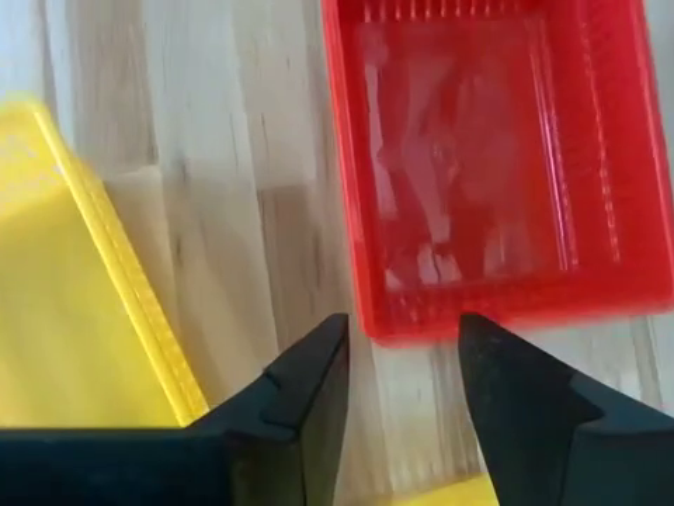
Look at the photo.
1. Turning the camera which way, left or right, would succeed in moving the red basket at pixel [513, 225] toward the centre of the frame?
Right.
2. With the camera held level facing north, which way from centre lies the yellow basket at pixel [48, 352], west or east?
West.
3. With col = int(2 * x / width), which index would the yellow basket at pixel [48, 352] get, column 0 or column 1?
Column 0.
